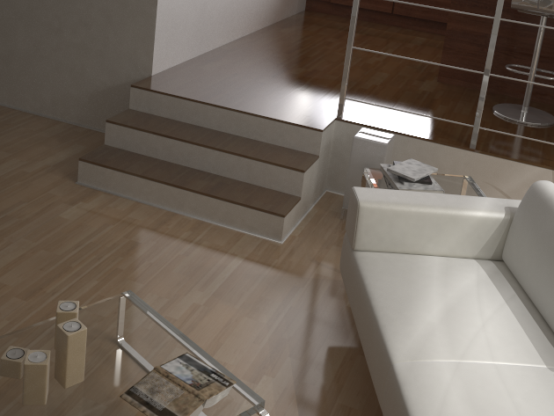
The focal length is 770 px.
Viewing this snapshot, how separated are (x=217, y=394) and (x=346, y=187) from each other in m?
1.94

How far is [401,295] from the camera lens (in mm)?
2852

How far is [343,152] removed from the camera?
14.6 ft

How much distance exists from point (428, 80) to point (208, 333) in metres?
2.93

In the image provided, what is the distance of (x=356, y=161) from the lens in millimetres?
4108

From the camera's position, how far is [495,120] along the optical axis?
15.5 ft

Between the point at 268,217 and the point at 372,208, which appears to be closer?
the point at 372,208

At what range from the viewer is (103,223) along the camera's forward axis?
12.8 feet

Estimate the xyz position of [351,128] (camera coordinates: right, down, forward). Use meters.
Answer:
(0.42, -0.45, 4.39)

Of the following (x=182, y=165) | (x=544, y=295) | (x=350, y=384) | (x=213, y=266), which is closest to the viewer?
(x=544, y=295)

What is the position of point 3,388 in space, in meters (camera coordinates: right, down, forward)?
(-0.80, 0.52, 2.39)

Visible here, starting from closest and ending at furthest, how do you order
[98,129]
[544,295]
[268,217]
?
[544,295] → [268,217] → [98,129]

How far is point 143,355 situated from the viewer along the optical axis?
261 cm

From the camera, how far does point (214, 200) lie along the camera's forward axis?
3.99m

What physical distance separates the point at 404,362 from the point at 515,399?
332 millimetres

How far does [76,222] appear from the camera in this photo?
3.87 meters

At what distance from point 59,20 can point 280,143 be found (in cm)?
173

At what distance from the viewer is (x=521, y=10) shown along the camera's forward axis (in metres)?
4.50

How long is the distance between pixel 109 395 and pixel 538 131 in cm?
317

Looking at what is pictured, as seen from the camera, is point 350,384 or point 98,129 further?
point 98,129

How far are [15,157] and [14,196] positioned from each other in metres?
0.51

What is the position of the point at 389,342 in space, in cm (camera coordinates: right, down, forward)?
(36, 42, 261)

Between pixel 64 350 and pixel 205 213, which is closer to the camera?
pixel 64 350
